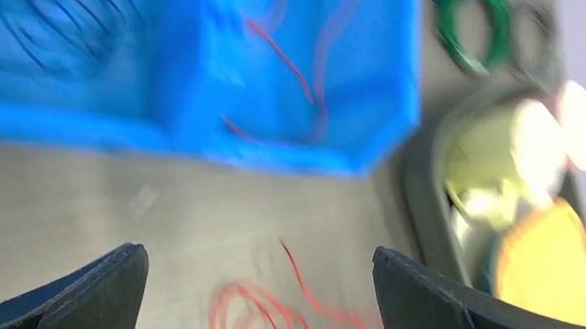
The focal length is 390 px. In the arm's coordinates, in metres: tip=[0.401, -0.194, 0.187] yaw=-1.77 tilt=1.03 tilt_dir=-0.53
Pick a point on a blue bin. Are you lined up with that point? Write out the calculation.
Blue bin: at (266, 67)
Where the gripper would land if it went straight down: (155, 241)
Error right in the picture ≈ 0.090 m
Error up in the picture ≈ 0.152 m
Picture right, in the arm's axes = (cos(yaw), sin(yaw)) = (cos(-1.77), sin(-1.77)) = (-0.198, -0.980)
Picture up, in the arm's axes = (-sin(yaw), cos(yaw)) = (0.980, -0.198)
Move = error right * picture right + error up * picture up = 0.090 * (-0.198, -0.980) + 0.152 * (0.980, -0.198) = (0.131, -0.118) m
Goal = tip + move = (0.401, -0.194) + (0.131, -0.118) = (0.532, -0.312) m
Distance to move = sqrt(0.131^2 + (-0.118)^2) = 0.176 m
Lined up (within 0.02 m)? 0.176 >= 0.02, so no
